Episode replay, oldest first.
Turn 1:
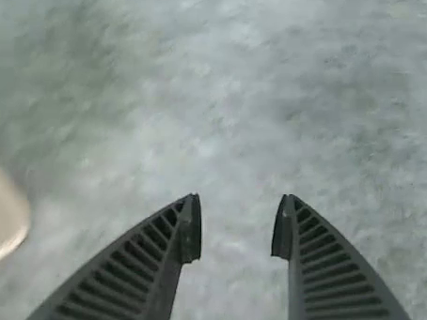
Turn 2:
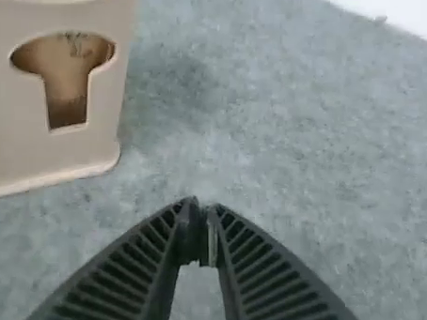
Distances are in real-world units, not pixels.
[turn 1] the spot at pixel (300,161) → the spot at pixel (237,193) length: 38 millimeters
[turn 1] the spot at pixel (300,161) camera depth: 227 millimeters
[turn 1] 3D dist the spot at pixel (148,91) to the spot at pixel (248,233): 93 millimeters
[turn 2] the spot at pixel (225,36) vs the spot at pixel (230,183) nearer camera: the spot at pixel (230,183)
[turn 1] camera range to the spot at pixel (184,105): 229 millimeters
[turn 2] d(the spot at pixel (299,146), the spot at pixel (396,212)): 90 millimeters
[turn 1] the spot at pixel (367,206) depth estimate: 226 millimeters
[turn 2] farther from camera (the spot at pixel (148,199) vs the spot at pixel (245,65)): the spot at pixel (245,65)
